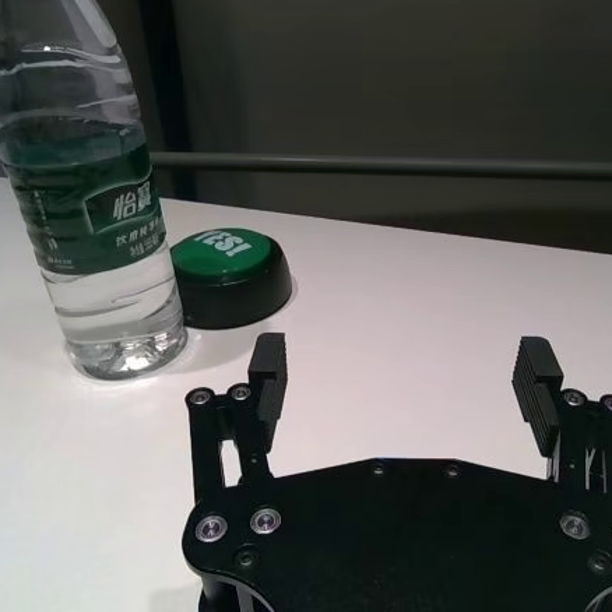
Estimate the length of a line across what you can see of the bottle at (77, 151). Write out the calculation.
Physical span ≈ 6.1 cm
Opposite edges: (7, 175), (142, 130)
Span in the image = √((142 - 7)² + (175 - 130)²) = 142 px
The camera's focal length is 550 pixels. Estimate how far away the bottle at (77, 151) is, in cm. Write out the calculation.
Distance = focal length × physical span / span in the image = 550 × 6.1 / 142 = 23.6 cm
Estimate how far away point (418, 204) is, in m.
0.982
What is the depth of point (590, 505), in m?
0.105
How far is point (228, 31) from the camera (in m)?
0.879
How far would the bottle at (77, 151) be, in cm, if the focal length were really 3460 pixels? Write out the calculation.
Distance = focal length × physical span / span in the image = 3460 × 6.1 / 142 = 148.6 cm
